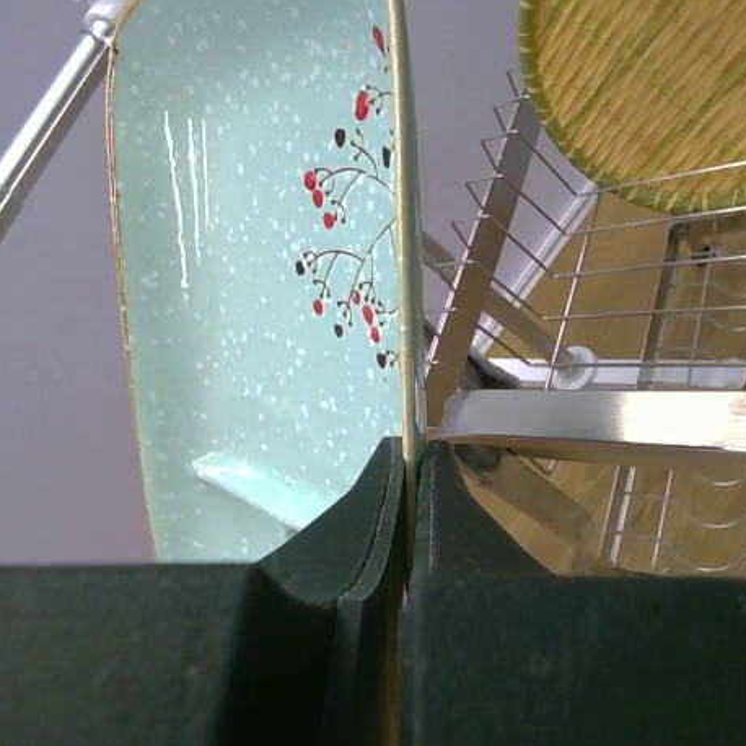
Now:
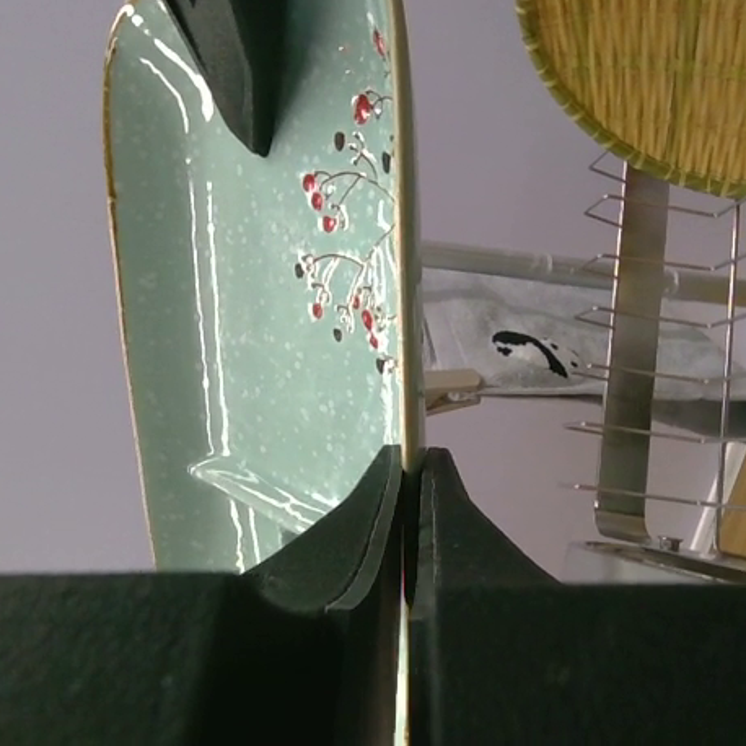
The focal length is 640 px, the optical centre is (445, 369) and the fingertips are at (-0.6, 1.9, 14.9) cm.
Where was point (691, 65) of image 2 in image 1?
[635, 59]
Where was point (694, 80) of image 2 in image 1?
[629, 73]
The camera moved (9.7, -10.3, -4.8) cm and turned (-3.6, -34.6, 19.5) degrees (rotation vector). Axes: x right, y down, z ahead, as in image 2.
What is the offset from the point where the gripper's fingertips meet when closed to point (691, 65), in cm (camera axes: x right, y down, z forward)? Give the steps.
In image 1: (635, 59)
Lens distortion: small
Corrected for the turn = (635, 59) rotated by (3.6, 34.6, -19.5) degrees = (1027, -296)
Shift in y = -296 - 65 = -361 px
Pixels from centre = -296 - 369 = -665 px
Depth = (focal length · move down - pixels from centre · move ahead) / shift = (640 · (-10.3) - (-665) · (-4.8)) / (-361) = (-6592 - 3192) / (-361) = -9784 / (-361) = 27.1 cm
Right of the camera ≈ 10.5 cm
Down from the camera ≈ -13.0 cm
Offset = (right, down, depth) - fingertips = (10.5, -13.0, 27.1) - (-0.6, 1.9, 14.9) = (11.1, -14.9, 12.2) cm
Would the fingertips close on that exact spot? no
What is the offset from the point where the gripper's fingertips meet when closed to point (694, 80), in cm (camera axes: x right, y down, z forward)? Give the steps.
In image 1: (629, 73)
Lens distortion: small
Corrected for the turn = (629, 73) rotated by (3.6, 34.6, -19.5) degrees = (1024, -269)
Shift in y = -269 - 80 = -349 px
Pixels from centre = -269 - 369 = -638 px
Depth = (focal length · move down - pixels from centre · move ahead) / shift = (640 · (-10.3) - (-638) · (-4.8)) / (-349) = (-6592 - 3062.4) / (-349) = -9654.4 / (-349) = 27.7 cm
Right of the camera ≈ 10.9 cm
Down from the camera ≈ -12.6 cm
Offset = (right, down, depth) - fingertips = (10.9, -12.6, 27.7) - (-0.6, 1.9, 14.9) = (11.5, -14.5, 12.8) cm
Would the fingertips close on that exact spot? no
